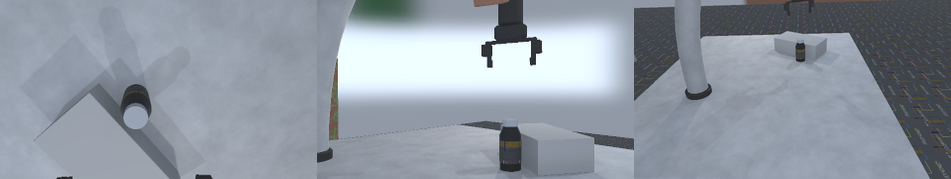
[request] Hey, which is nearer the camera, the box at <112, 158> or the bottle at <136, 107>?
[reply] bottle
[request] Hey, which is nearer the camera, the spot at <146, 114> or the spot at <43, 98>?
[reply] spot at <146, 114>
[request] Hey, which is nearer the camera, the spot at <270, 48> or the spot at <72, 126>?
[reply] spot at <72, 126>
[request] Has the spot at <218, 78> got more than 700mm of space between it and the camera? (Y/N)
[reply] N
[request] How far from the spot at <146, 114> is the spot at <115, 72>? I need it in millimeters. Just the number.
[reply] 116
